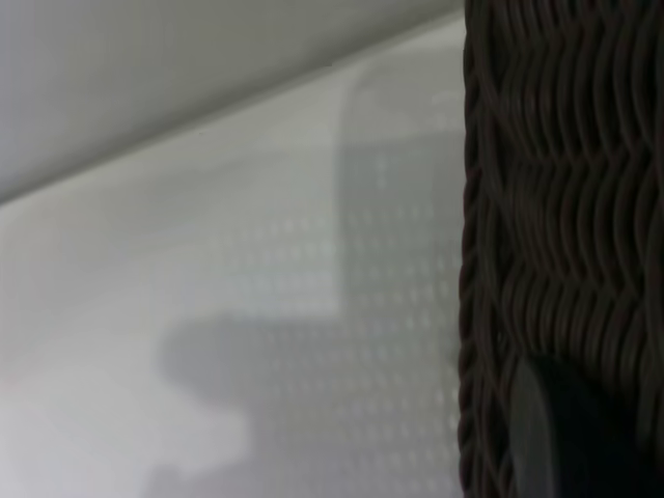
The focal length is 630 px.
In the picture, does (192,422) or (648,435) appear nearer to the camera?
(648,435)

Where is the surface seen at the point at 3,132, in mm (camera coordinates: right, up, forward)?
(-141, 52, 269)

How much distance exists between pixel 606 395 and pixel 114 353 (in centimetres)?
20.2

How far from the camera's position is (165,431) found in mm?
250

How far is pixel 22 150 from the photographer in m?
0.270

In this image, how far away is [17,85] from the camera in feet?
0.882

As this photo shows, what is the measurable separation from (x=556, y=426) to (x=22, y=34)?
260 millimetres

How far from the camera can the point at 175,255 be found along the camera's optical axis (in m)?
0.266

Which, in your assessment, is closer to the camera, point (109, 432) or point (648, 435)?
point (648, 435)

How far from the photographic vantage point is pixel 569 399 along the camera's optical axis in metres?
0.106

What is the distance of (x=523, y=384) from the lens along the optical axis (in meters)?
0.120

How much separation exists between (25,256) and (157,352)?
0.068 meters

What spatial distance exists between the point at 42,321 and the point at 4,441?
4.8cm

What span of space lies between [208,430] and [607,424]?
0.182 meters

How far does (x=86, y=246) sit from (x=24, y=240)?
0.081 ft

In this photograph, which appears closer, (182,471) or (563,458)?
(563,458)

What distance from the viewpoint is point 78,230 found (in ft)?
0.878

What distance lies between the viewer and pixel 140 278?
26.5 centimetres

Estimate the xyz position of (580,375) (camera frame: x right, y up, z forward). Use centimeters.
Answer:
(4.4, -2.2, 11.8)

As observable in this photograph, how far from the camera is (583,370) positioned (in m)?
0.119

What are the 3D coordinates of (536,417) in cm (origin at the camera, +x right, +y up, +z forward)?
(3.3, -2.7, 10.6)
